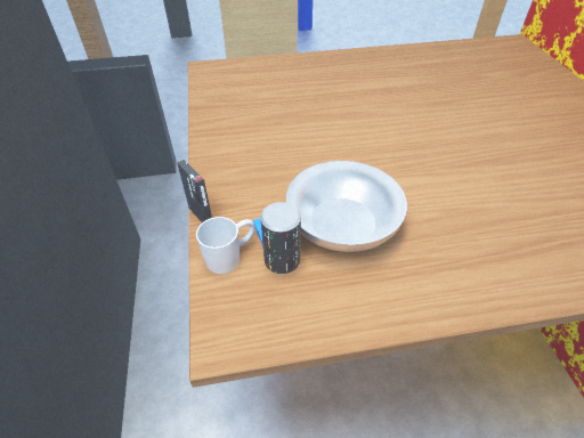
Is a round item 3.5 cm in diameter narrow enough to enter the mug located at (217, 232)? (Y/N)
Y.
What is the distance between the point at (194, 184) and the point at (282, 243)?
20.1 cm.
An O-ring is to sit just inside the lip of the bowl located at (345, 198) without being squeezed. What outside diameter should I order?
22.1 cm.
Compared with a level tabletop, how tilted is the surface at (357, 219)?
0°.
